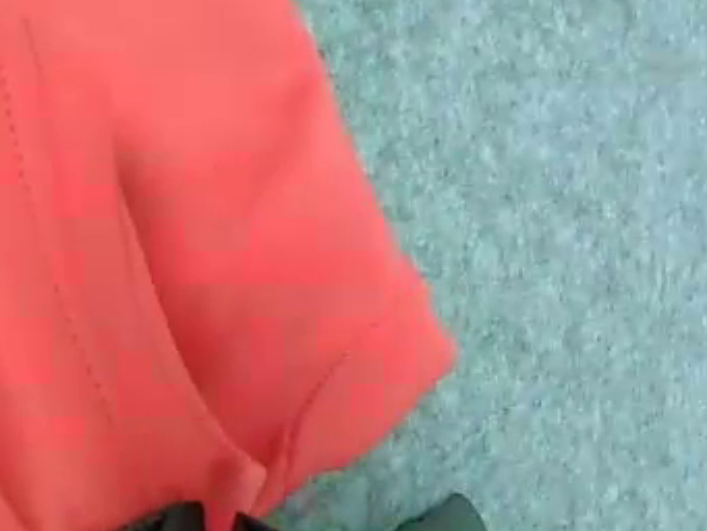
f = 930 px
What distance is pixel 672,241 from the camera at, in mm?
378 mm
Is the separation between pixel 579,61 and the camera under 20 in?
Yes
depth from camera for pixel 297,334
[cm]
21.8 cm
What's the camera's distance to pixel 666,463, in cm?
38.4 cm
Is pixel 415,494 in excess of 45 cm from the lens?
No
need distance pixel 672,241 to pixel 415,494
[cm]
15.3 cm
